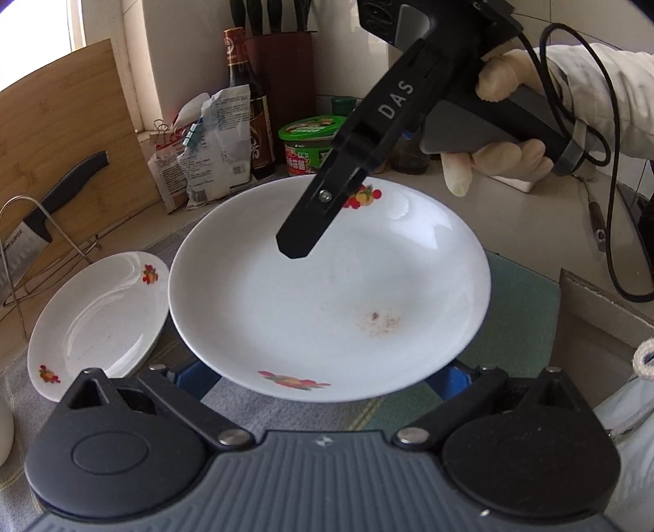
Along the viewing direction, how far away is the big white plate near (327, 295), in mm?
approx. 170 mm
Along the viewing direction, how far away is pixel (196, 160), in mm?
approx. 369 mm
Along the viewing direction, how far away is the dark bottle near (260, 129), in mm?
approx. 406 mm
